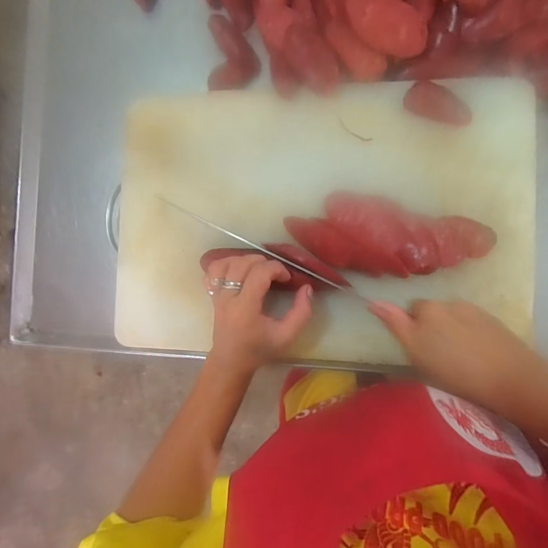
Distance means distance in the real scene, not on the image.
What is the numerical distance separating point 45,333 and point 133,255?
18.3 centimetres

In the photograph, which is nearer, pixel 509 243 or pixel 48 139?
pixel 509 243

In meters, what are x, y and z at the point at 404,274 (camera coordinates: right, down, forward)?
(0.124, 0.001, 0.325)

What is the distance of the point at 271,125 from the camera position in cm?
37.8

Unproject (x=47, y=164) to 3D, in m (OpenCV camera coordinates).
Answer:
(-0.302, -0.145, 0.448)

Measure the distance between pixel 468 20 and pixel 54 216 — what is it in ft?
1.710

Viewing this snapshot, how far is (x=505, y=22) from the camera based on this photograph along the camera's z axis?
320mm

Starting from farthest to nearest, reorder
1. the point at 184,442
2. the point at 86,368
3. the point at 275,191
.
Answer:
the point at 86,368 → the point at 275,191 → the point at 184,442

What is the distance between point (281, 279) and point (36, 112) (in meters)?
0.406

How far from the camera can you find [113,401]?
1326 millimetres

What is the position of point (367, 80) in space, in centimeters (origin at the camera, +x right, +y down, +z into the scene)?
(9.8, -20.1, 35.4)

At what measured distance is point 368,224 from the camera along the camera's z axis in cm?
33.6

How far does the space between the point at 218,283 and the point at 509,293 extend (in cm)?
28.4

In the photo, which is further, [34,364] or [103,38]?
[34,364]

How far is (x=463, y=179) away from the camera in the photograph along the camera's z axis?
13.54 inches

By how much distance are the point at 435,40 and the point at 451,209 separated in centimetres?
18.1

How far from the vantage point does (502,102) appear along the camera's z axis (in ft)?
1.114

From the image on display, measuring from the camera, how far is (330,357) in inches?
14.14

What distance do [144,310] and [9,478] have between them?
165.7cm

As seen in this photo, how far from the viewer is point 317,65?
0.354m

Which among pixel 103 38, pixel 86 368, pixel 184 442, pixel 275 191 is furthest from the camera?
pixel 86 368

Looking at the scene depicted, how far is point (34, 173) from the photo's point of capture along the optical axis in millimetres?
447
